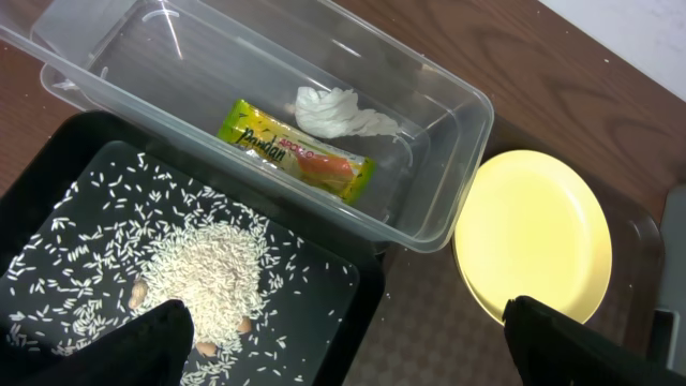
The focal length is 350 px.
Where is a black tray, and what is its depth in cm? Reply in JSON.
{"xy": [97, 140], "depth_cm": 28.0}
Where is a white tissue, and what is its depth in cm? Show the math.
Position in the image: (329, 117)
Opposite edges: (295, 111), (385, 115)
Size in pixels = √((385 - 295)² + (115 - 111)²) = 90 px
True size ≈ 8.3 cm
Depth = focal length · true size / size in pixels = 350 · 8.3 / 90 = 32.3 cm
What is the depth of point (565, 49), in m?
0.435
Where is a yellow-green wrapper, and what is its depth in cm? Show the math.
Position in the image: (332, 169)
Opposite edges: (228, 116), (366, 185)
Size in pixels = √((366 - 228)² + (185 - 116)²) = 154 px
True size ≈ 13.4 cm
Depth = focal length · true size / size in pixels = 350 · 13.4 / 154 = 30.5 cm
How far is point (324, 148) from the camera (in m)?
0.309
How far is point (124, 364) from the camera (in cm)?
6.8
